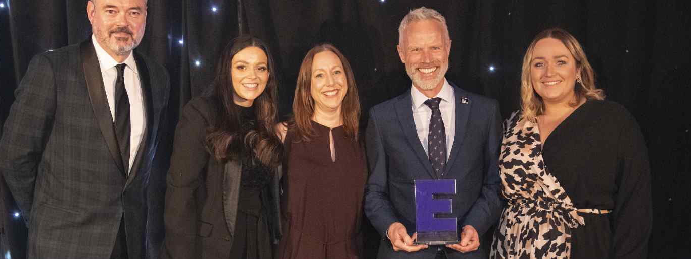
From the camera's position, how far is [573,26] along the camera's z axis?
3078 mm

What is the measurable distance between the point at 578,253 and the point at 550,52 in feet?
2.73

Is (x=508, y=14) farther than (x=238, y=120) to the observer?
Yes

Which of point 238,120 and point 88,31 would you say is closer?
point 238,120

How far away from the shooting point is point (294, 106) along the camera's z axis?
2.62 m

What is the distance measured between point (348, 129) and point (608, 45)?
1.51m

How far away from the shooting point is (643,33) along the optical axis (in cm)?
307

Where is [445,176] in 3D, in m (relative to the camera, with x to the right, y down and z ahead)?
(0.41, 0.19, 2.39)

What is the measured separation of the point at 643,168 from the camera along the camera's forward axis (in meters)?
2.31

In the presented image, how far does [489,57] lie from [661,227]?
125cm

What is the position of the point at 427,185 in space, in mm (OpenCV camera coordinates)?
(312, 211, 2228)

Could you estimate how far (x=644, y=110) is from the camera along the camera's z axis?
10.1 feet

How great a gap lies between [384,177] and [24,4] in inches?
80.0

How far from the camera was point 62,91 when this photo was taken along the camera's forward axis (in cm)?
234

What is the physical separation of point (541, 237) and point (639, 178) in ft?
1.45

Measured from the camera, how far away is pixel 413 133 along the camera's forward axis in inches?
96.2

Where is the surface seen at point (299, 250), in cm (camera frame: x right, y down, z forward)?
(-19, 51, 245)

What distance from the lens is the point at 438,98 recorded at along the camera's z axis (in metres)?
2.53

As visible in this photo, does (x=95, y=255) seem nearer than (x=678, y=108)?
Yes

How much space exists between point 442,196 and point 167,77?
56.0 inches

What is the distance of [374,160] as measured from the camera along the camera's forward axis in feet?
8.16
